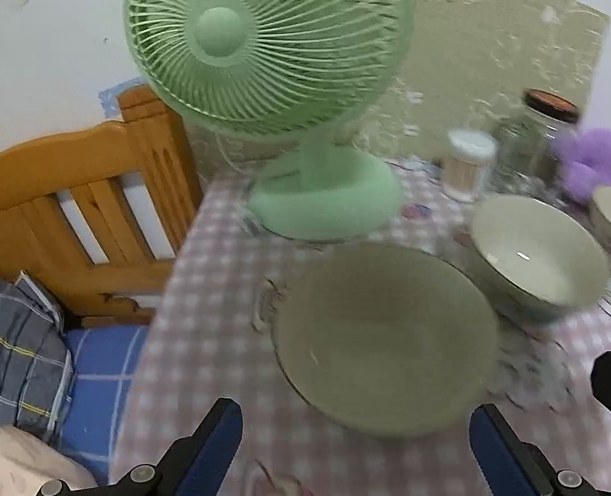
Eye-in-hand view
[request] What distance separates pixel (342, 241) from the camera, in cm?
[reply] 34 centimetres.
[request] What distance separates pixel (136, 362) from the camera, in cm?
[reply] 58 centimetres.
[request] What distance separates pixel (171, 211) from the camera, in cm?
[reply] 50 centimetres.
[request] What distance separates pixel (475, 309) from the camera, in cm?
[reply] 19 centimetres.
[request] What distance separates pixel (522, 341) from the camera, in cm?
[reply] 24 centimetres.
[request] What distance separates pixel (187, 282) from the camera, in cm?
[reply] 32 centimetres.
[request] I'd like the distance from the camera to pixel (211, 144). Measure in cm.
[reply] 47 centimetres.
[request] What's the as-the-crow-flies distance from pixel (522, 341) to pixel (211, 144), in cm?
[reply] 45 centimetres.
